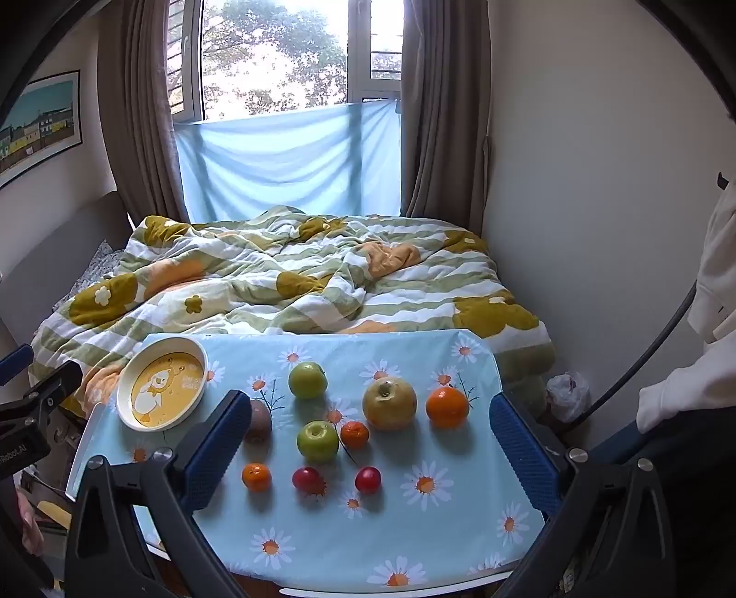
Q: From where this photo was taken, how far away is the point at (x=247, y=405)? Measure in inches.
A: Roughly 4.0 inches from the viewpoint.
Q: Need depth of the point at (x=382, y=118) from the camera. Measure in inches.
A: It's roughly 49.3 inches from the lens.
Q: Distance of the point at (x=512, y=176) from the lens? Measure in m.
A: I'd estimate 0.991 meters.
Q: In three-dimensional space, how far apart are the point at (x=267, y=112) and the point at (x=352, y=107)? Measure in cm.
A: They're about 46.9 centimeters apart.
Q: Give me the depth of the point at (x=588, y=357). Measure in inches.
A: About 25.5 inches from the camera.
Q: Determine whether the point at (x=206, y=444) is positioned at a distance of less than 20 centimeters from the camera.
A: Yep.
